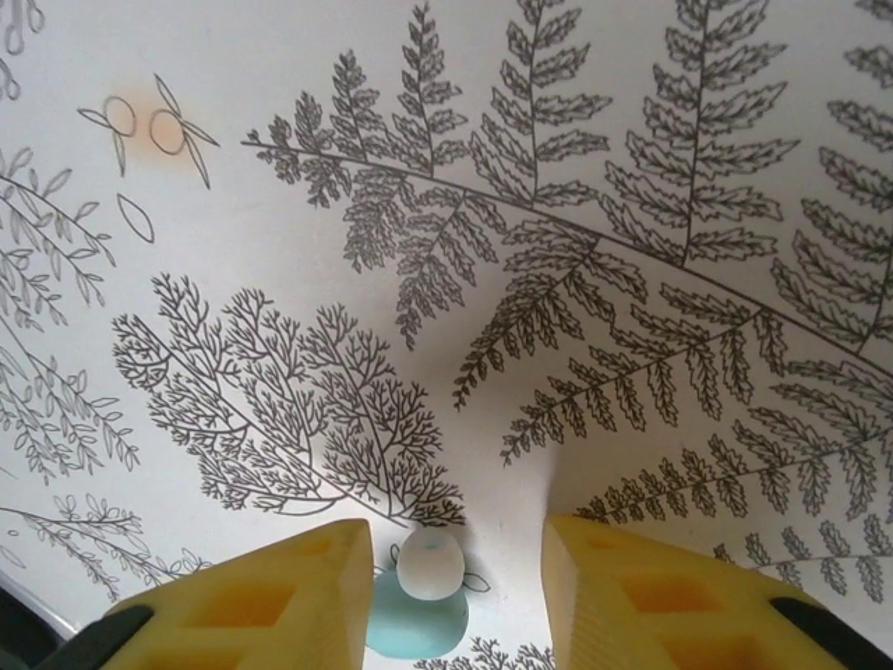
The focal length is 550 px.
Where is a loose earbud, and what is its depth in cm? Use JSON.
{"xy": [422, 593], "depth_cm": 9.5}
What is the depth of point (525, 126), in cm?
7.1
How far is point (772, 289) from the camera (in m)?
0.070
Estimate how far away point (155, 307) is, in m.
0.101
